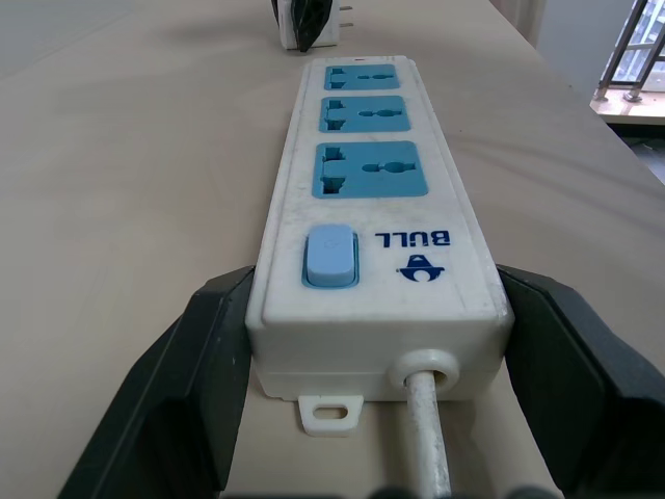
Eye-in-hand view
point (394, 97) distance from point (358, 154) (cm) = 5
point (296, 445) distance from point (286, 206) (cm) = 6
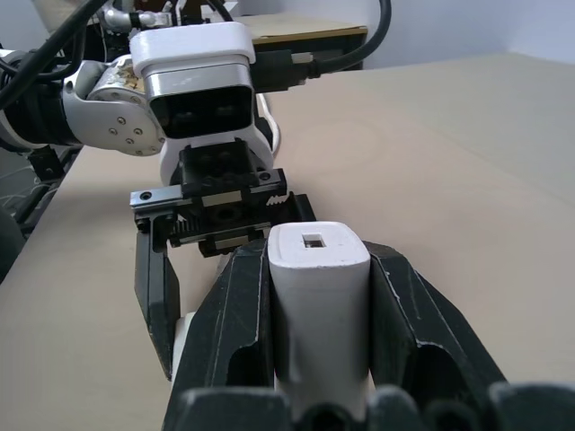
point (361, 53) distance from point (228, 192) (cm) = 8
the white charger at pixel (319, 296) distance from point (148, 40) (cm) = 11
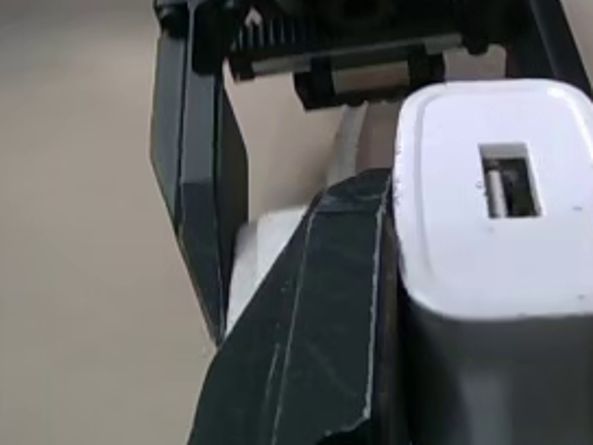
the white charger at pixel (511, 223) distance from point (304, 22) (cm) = 11
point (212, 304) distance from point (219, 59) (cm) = 5
